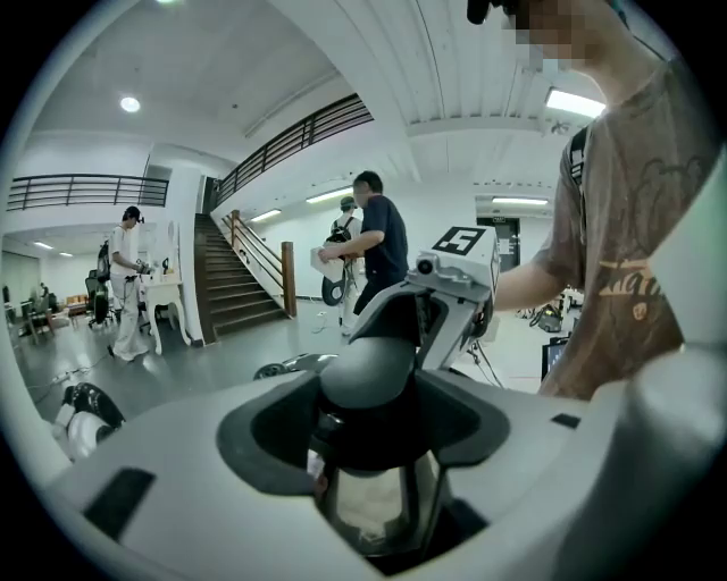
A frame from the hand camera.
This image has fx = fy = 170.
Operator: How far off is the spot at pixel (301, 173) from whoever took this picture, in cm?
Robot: 260.8 cm
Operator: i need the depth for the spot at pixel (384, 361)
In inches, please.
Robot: 4.3 in
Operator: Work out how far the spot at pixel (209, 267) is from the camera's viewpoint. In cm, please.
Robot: 254.2 cm
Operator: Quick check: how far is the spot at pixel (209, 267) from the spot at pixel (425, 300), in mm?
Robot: 3816 mm
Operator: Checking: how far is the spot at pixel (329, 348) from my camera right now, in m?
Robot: 1.771 m
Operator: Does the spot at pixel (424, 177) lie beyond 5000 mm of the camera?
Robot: no
